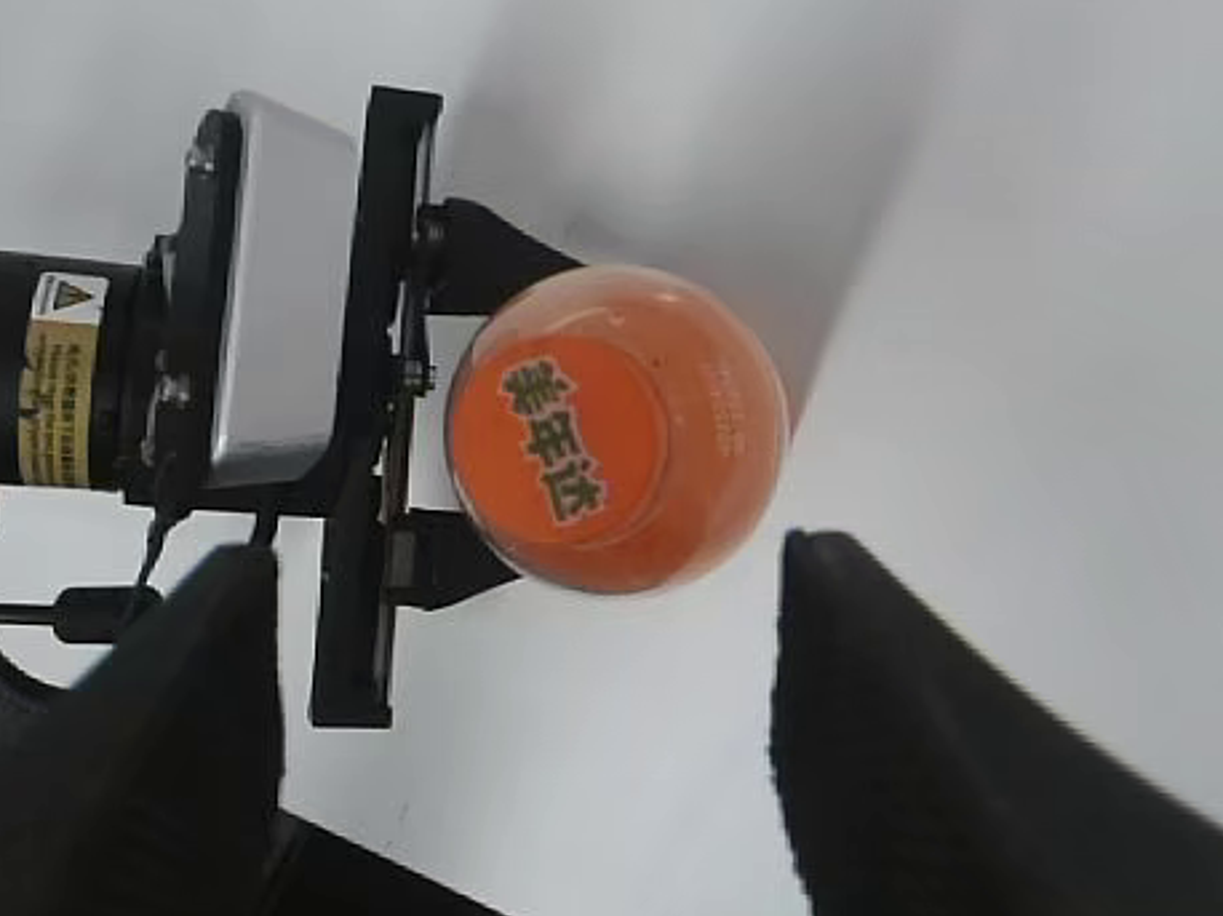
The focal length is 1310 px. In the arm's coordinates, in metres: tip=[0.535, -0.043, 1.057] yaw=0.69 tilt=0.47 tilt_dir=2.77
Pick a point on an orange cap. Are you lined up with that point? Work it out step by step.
Orange cap: pixel (559, 433)
Where the gripper would land: (629, 544)
Gap right in the picture ≈ -0.009 m
Gap up in the picture ≈ 0.015 m
Picture right, in the arm's axes = (cos(yaw), sin(yaw)) = (cos(0.69), sin(0.69)) = (0.771, 0.637)
Picture up, in the arm's axes = (-sin(yaw), cos(yaw)) = (-0.637, 0.771)
Move = gap right × picture right + gap up × picture up = -0.009 × (0.771, 0.637) + 0.015 × (-0.637, 0.771) = (-0.016, 0.006) m
Target = tip + move = (0.535, -0.043) + (-0.016, 0.006) = (0.519, -0.037) m
Distance to move = √((-0.016)² + 0.006²) = 0.017 m
Lined up (within 0.02 m)? 0.017 < 0.02, so yes
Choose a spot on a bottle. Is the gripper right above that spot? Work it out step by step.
Bottle: pixel (620, 412)
Where the gripper would land: (629, 544)
Gap right in the picture ≈ 0.000 m
Gap up in the picture ≈ 0.018 m
Picture right, in the arm's axes = (cos(yaw), sin(yaw)) = (cos(0.69), sin(0.69)) = (0.771, 0.637)
Picture up, in the arm's axes = (-sin(yaw), cos(yaw)) = (-0.637, 0.771)
Move = gap right × picture right + gap up × picture up = 0.000 × (0.771, 0.637) + 0.018 × (-0.637, 0.771) = (-0.011, 0.014) m
Target = tip + move = (0.535, -0.043) + (-0.011, 0.014) = (0.524, -0.029) m
Distance to move = √((-0.011)² + 0.014²) = 0.018 m
Lined up (within 0.02 m)? 0.018 < 0.02, so yes
